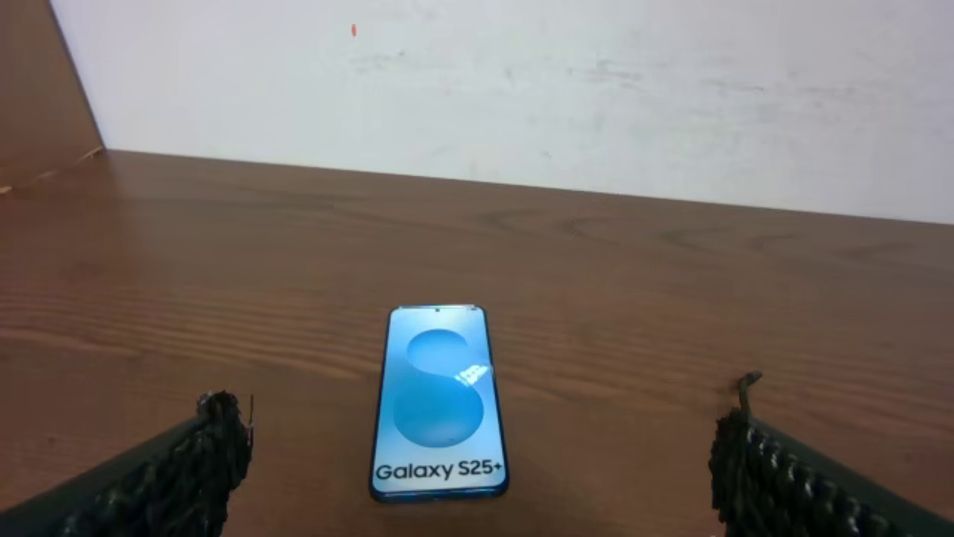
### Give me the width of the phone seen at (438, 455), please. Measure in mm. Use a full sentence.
A gripper closing on the phone seen at (438, 455) needs an opening of about 73 mm.

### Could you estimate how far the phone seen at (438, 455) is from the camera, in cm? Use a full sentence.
Along the camera's viewing axis, the phone seen at (438, 455) is 27.0 cm out.

